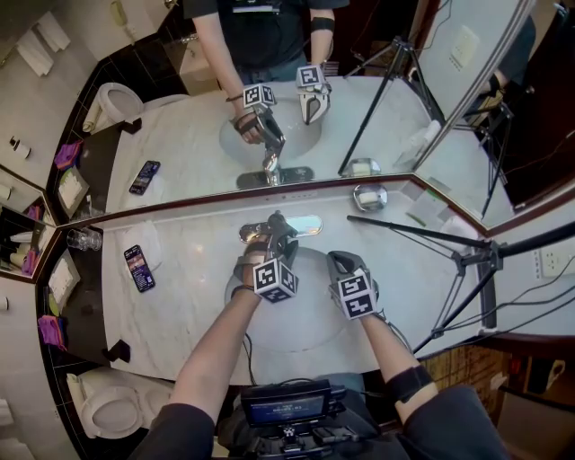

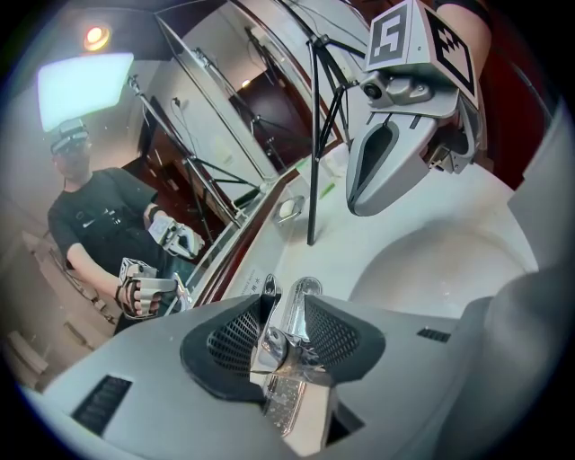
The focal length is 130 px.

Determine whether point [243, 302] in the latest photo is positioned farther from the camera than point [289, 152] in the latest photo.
No

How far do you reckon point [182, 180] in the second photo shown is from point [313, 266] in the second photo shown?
72.3 inches

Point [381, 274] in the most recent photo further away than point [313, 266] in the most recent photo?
No

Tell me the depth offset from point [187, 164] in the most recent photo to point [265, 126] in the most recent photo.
6.2 inches

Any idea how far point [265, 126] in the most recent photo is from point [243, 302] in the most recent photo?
31.7 inches

